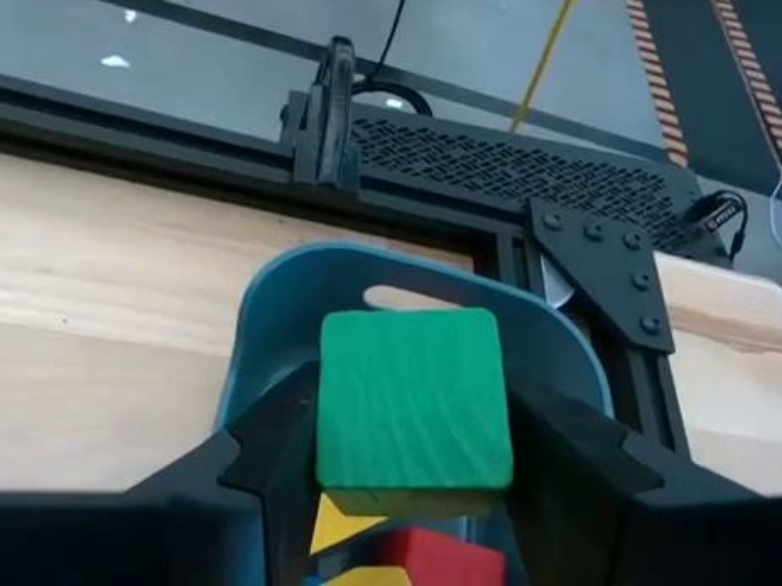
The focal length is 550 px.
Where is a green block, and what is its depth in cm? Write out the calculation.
Position in the image: (414, 394)
Edge pixels: (318, 413), (507, 413)
Apparent span = 507 - 318 = 189 px
True span ~ 2.9 cm
Distance = focal length * true span / apparent span = 550 * 2.9 / 189 = 8.4 cm
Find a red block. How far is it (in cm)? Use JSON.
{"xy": [436, 556], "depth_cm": 14.3}
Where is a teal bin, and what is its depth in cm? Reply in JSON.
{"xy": [282, 308], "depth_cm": 15.7}
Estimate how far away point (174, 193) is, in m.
0.210
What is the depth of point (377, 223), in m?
0.223
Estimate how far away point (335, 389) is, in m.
0.087
